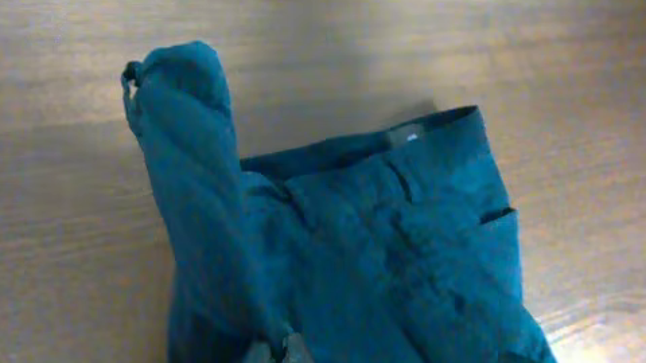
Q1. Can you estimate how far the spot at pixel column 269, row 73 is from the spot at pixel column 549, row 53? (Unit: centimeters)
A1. 36.4 centimeters

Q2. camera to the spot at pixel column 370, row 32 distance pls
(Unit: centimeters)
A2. 46.5 centimeters

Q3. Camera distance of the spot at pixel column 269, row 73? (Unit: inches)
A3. 15.9 inches

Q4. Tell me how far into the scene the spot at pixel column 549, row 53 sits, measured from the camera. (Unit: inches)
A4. 22.1 inches

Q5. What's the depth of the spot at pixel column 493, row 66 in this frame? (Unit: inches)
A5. 20.3 inches

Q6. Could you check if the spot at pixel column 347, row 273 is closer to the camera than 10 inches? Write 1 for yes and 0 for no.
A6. 0

